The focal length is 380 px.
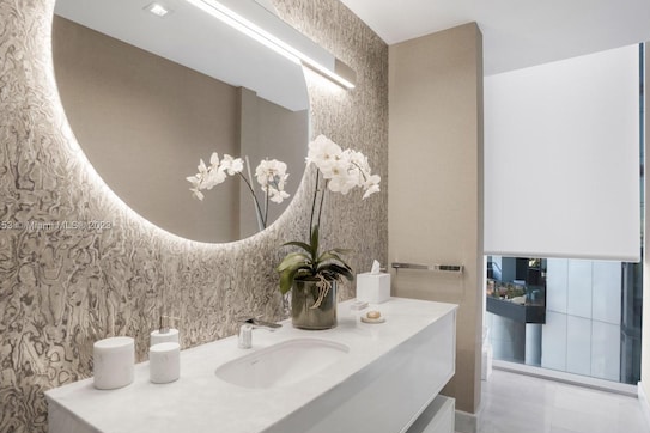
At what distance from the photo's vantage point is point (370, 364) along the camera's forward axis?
1113 mm

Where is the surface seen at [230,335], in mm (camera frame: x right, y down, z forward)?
(-345, 439, 1388)

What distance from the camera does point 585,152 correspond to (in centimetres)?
252

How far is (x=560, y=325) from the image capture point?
2854 mm

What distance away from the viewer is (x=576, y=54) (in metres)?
2.53

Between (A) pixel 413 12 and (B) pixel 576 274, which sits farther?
(B) pixel 576 274

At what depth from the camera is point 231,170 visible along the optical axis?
4.61 feet

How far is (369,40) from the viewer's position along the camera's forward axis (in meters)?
2.33

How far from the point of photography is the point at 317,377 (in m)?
0.99

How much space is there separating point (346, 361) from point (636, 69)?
2.77 m

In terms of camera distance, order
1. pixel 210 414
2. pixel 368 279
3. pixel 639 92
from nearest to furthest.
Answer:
pixel 210 414
pixel 368 279
pixel 639 92

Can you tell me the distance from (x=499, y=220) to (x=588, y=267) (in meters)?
0.74

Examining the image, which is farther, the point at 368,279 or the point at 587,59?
the point at 587,59

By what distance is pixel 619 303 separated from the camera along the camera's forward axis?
2.64 metres

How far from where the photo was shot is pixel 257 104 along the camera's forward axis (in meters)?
1.53

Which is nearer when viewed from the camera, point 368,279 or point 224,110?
point 224,110

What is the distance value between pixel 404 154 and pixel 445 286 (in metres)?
0.88

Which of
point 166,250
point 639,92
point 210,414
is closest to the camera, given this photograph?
point 210,414

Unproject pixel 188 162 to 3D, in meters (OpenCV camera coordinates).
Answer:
(-0.45, -0.18, 1.27)

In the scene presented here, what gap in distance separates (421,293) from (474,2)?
1.70m

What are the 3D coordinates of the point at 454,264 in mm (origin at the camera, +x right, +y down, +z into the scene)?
(785, 294, 2235)

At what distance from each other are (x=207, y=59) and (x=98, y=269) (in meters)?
0.78

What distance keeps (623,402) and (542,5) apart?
263 cm
